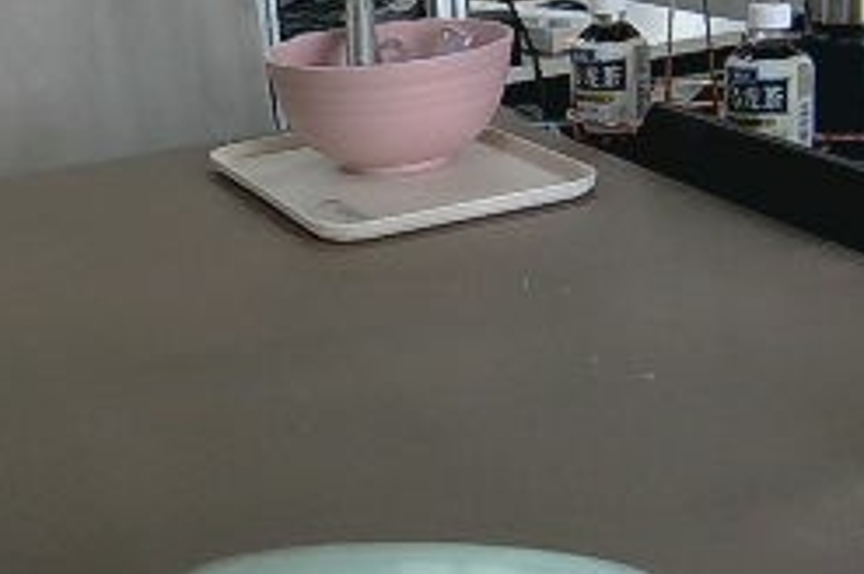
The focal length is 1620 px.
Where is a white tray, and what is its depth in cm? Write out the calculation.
Pixel: (508, 173)
Endpoints: (251, 189), (593, 178)
Span in pixels = √((593 − 251)² + (189 − 178)²) = 342 px
Real span ≈ 25.3 cm
Distance from the camera = focal length × real span ÷ span in pixels = 1620 × 25.3 ÷ 342 = 119.8 cm
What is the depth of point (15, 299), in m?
1.063
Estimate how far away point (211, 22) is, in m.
2.023
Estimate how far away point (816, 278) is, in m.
0.934
